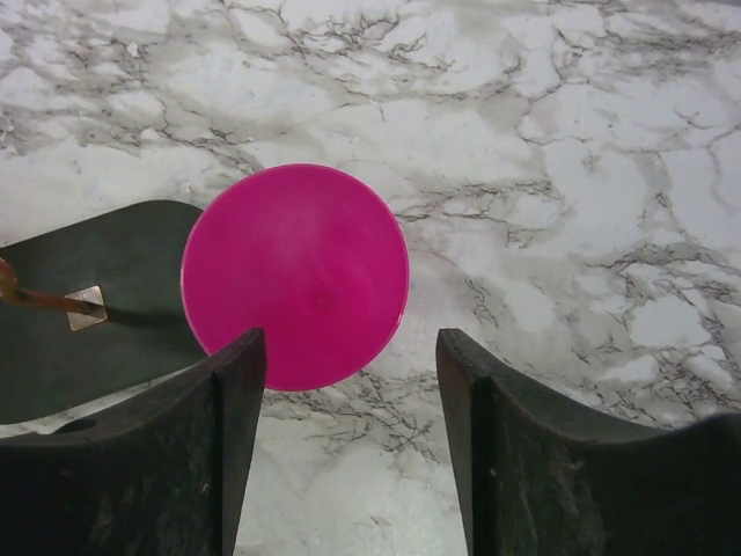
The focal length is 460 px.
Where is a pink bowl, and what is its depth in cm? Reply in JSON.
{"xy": [296, 255], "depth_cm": 22.8}
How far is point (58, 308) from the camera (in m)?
0.273
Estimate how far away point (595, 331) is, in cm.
32.9
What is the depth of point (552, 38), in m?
0.363
